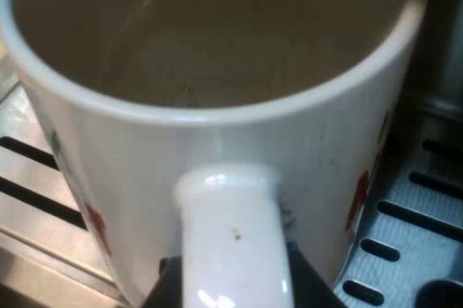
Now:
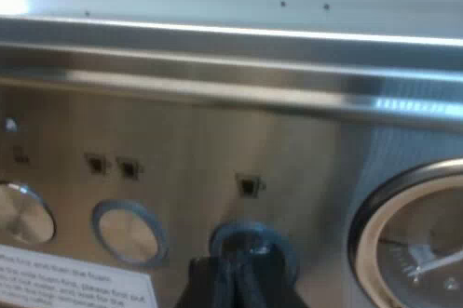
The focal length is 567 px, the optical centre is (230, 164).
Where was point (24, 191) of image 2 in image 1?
out of view
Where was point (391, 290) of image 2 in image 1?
out of view
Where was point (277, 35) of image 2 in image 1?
out of view
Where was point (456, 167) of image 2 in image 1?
out of view
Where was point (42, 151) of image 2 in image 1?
out of view
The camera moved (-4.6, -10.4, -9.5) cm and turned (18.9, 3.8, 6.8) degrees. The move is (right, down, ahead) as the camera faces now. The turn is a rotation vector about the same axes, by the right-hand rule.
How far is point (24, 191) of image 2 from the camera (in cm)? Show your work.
Same point in image 1: out of view, so can't triangulate
Estimated depth ~ 14.2 cm
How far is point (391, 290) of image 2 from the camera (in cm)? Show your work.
Same point in image 1: out of view, so can't triangulate
Estimated depth ~ 11.7 cm
